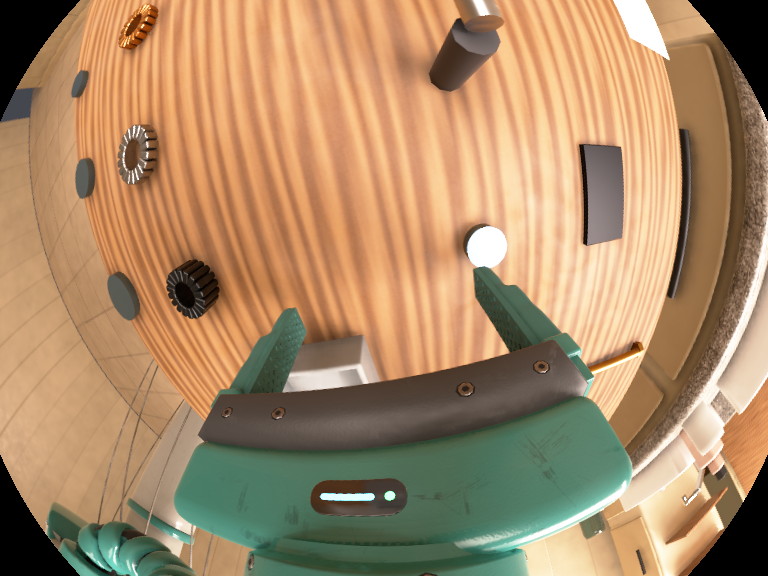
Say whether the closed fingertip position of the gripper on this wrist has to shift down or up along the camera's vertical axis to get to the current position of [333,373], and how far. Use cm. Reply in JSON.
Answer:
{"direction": "down", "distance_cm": 6.5}

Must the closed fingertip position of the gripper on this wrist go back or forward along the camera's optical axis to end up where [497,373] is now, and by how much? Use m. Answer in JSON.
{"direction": "back", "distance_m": 0.096}

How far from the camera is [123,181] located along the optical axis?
128 millimetres

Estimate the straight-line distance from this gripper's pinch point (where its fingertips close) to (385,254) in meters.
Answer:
0.033

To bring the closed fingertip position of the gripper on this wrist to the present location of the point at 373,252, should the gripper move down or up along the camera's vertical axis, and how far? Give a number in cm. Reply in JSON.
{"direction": "up", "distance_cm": 3.2}

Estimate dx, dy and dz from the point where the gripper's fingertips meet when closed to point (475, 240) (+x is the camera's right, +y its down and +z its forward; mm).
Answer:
(57, -39, -3)

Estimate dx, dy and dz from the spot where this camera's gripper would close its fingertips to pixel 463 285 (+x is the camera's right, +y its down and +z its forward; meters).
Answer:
(0.057, -0.011, 0.022)

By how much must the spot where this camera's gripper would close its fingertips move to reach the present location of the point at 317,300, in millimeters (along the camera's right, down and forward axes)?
(-49, 0, 28)

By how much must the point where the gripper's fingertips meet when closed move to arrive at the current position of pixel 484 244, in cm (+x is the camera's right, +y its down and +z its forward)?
(6.4, -3.7, -0.2)

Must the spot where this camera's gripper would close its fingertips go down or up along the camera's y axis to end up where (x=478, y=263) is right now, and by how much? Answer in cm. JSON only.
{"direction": "up", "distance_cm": 2.5}

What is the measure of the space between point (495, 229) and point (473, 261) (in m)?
0.025

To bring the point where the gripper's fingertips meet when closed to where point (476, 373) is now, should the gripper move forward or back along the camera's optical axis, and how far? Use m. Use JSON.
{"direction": "back", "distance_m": 0.094}

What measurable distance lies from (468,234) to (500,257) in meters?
0.027

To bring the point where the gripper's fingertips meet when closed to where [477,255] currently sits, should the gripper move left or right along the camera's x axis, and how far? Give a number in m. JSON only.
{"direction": "right", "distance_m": 0.060}

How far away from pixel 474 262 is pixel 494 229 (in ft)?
0.083

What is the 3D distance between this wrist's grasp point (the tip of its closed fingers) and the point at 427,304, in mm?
43

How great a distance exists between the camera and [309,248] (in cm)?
16.3

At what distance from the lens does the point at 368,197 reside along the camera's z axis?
148 mm

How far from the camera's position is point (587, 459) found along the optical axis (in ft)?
0.092

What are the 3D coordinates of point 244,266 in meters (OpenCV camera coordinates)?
(-0.104, -0.016, 0.168)
